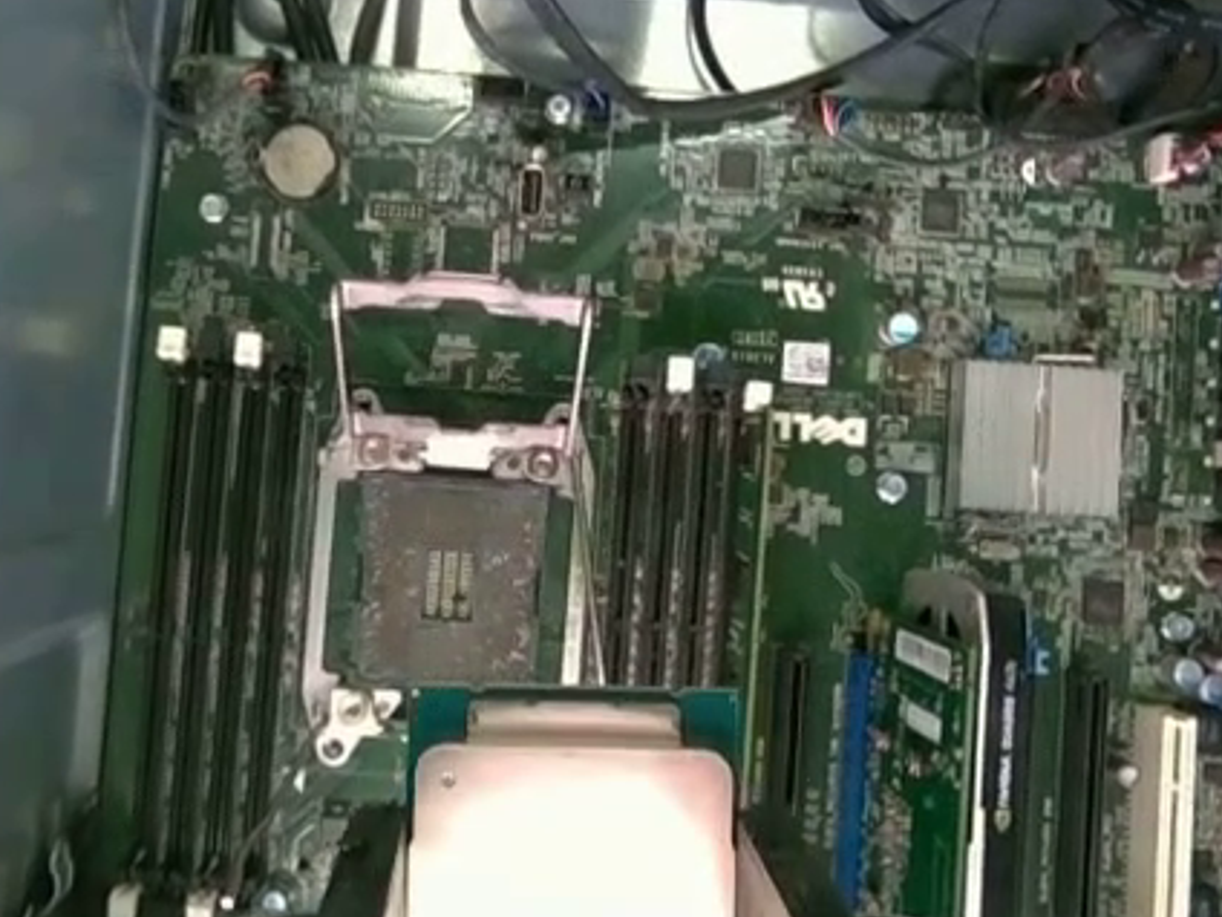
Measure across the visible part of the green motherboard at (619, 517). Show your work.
Physical span ≈ 29.7 cm
Endpoints: (132, 479), (1195, 562)
Apparent span = √((1195 − 132)² + (562 − 479)²) = 1066 px
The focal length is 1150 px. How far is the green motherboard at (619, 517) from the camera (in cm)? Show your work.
Depth = focal length × physical span ÷ apparent span = 1150 × 29.7 ÷ 1066 = 32.0 cm
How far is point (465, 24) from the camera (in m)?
0.34
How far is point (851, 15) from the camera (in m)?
0.34
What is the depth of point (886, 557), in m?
0.32
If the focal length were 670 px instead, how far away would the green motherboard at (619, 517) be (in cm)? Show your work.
Depth = focal length × physical span ÷ apparent span = 670 × 29.7 ÷ 1066 = 18.7 cm
